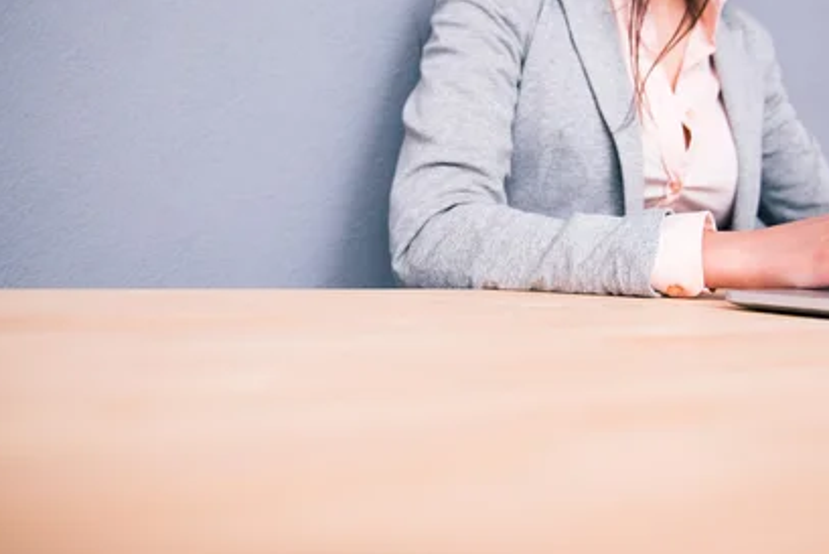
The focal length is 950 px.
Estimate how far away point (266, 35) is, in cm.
98.8
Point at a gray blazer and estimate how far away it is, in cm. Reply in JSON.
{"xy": [564, 134], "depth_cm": 101.0}
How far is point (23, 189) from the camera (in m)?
0.87
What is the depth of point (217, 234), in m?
0.97
